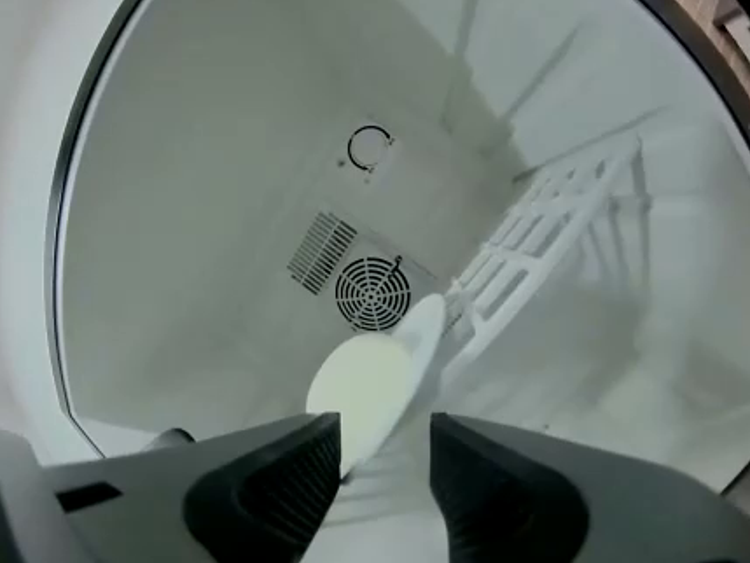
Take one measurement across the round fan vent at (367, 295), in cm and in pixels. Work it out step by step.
Real span ≈ 8.1 cm
Edge pixels: (338, 305), (409, 283)
Span in the image = sqrt((409 - 338)^2 + (305 - 283)^2) = 74 px
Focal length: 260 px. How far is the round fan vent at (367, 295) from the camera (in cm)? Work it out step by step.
Depth = focal length * real span / span in the image = 260 * 8.1 / 74 = 28.5 cm
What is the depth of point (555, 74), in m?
0.080
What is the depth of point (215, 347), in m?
0.295
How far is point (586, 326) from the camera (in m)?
0.229
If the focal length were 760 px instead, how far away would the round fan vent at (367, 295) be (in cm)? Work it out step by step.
Depth = focal length * real span / span in the image = 760 * 8.1 / 74 = 83.2 cm
